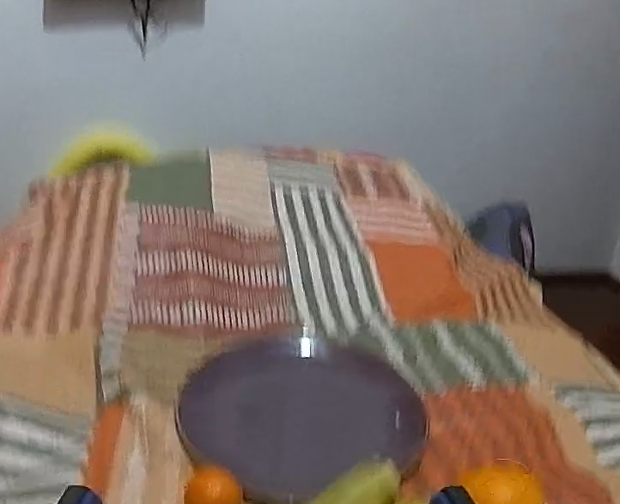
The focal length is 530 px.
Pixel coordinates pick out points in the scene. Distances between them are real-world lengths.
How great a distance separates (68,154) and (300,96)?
653 millimetres

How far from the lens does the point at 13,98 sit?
3.896 feet

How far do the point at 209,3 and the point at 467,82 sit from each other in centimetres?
82.1

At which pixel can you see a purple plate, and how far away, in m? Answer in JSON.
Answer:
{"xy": [302, 421], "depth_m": 0.391}

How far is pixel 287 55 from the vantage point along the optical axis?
139.0cm

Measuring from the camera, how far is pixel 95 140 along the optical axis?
130.2 centimetres

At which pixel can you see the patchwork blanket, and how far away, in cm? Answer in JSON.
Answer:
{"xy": [10, 421], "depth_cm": 33.3}

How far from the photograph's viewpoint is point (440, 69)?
1543mm

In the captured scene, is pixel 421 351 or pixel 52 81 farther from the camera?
pixel 52 81

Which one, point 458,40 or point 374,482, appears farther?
point 458,40

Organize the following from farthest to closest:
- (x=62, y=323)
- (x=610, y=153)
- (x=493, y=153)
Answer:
(x=610, y=153) > (x=493, y=153) > (x=62, y=323)

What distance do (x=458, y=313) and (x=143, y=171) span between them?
0.437 metres

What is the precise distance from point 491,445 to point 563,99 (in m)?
1.721

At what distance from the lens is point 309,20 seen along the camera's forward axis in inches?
53.69

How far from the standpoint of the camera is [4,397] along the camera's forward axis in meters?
0.351

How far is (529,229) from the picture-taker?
1587mm

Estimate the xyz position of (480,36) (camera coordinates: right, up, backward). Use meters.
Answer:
(0.540, 0.703, -1.527)

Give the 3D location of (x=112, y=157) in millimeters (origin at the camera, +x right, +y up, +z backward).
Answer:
(-516, 267, -1327)

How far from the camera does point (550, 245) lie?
2.009 m
